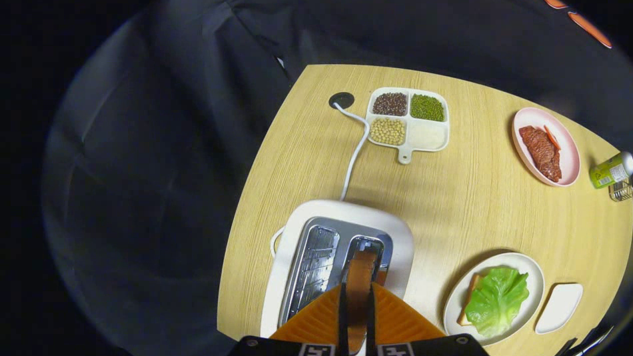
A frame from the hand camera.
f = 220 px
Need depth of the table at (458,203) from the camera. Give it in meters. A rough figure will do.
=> 0.30 m
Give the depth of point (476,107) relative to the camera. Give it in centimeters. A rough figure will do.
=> 36 cm
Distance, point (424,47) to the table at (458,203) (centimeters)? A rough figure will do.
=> 52 cm
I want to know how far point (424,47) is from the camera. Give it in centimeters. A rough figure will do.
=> 46 cm
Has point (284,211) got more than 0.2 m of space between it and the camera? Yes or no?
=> yes
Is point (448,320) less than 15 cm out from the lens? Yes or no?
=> no
